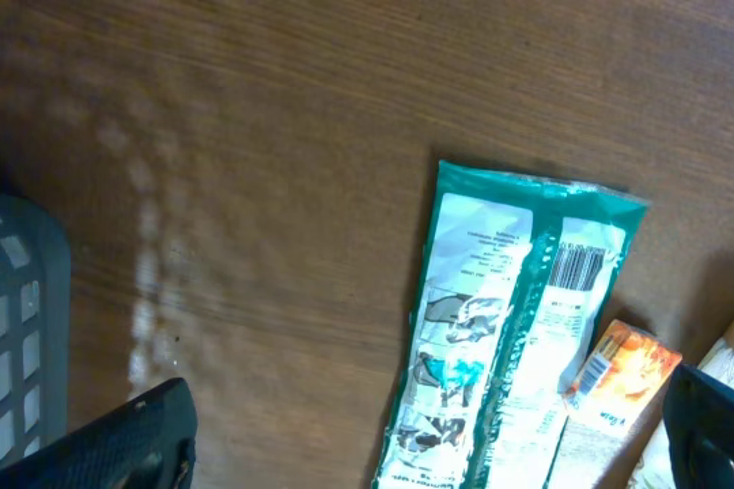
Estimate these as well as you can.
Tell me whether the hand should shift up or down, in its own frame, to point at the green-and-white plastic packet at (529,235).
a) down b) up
a) down
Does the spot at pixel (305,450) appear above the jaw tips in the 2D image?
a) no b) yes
a) no
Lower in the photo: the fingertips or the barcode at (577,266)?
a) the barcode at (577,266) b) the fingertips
b) the fingertips
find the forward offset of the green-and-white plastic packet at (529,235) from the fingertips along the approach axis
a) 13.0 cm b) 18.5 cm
b) 18.5 cm
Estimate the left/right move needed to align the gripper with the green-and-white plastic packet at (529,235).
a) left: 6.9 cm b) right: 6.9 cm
b) right: 6.9 cm
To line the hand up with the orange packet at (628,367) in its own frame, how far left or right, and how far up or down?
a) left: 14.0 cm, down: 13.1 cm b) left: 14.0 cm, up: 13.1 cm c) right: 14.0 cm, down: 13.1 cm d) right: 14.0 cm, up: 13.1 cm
c) right: 14.0 cm, down: 13.1 cm
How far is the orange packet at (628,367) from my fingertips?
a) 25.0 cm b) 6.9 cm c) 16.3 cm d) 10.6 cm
a) 25.0 cm
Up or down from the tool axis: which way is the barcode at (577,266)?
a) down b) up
a) down
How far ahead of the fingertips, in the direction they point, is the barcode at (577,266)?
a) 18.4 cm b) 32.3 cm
a) 18.4 cm
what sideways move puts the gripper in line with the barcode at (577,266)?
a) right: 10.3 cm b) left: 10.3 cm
a) right: 10.3 cm
